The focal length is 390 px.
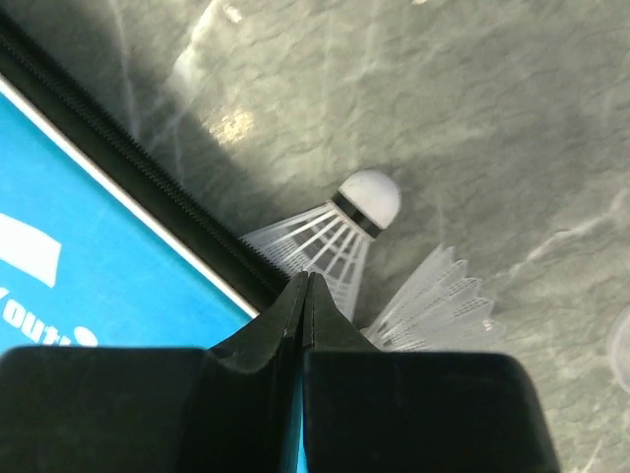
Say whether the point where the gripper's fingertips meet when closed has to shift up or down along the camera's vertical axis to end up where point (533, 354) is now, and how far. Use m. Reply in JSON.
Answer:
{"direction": "down", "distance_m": 0.043}

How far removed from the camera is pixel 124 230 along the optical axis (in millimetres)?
145

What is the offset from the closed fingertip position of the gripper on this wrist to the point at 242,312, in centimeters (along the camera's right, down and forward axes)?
(-2.6, 1.2, 0.3)

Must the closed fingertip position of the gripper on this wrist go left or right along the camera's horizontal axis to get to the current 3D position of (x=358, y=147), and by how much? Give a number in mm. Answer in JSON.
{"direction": "right", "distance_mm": 21}

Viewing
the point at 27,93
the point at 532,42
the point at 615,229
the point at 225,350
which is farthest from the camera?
the point at 615,229

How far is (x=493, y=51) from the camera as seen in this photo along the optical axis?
0.520 feet

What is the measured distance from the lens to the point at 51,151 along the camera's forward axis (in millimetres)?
137

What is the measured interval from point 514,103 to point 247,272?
13.6 centimetres

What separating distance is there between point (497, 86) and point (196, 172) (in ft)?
0.45

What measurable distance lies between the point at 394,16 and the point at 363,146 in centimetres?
5.3

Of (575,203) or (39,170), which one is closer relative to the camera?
(39,170)

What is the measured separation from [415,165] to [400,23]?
0.06 meters

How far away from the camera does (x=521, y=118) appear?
166 millimetres

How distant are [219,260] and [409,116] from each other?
0.10 metres

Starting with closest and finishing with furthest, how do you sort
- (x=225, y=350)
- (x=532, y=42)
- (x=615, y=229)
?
(x=225, y=350), (x=532, y=42), (x=615, y=229)

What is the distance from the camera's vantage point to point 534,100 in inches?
6.42

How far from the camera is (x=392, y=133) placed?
170 mm

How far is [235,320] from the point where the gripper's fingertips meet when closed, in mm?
34

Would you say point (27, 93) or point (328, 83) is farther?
point (328, 83)

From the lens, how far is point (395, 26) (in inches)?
6.20

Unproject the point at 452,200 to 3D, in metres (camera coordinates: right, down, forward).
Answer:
(0.059, -0.015, 0.177)

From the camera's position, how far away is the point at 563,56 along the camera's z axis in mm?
158

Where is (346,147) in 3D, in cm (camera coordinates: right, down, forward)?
(1.1, -3.9, 17.2)

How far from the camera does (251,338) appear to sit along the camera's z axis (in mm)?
84

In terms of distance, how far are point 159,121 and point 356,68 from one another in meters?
0.09

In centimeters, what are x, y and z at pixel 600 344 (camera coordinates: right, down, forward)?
(14.2, 5.6, 19.5)

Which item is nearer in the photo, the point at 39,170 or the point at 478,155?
the point at 39,170
